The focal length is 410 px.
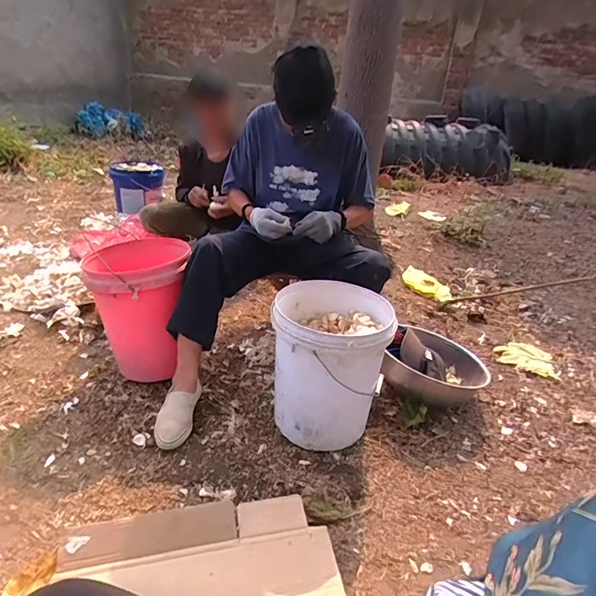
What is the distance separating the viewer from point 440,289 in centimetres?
226.3

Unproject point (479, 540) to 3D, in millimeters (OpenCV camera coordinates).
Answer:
(404, 541, 922)

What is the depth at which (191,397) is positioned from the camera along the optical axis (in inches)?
45.63

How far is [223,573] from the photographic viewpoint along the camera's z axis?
30.54 inches

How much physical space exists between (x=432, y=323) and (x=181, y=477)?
4.063ft

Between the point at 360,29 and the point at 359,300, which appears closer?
the point at 359,300

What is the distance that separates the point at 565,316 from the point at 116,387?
2.065 metres

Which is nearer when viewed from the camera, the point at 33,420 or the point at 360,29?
the point at 33,420

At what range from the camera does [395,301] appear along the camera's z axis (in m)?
2.023

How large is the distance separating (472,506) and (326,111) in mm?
1081

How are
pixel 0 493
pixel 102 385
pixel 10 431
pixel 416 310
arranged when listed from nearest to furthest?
pixel 0 493
pixel 10 431
pixel 102 385
pixel 416 310

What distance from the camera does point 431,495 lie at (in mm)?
1003

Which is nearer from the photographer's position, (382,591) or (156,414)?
(382,591)

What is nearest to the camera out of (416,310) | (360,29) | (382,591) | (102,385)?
(382,591)

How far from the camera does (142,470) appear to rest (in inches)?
39.82

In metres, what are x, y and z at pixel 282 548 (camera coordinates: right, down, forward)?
(-0.031, 0.501, 0.826)

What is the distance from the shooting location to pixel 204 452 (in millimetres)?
1062

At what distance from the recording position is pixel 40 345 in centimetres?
142.8

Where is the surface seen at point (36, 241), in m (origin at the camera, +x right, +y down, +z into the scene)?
(-1.450, -0.316, 2.293)

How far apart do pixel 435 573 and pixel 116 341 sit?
1.013 metres

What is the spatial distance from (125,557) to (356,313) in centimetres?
78.6

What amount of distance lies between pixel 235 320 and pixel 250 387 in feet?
1.439

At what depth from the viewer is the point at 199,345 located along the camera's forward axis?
1.195 metres
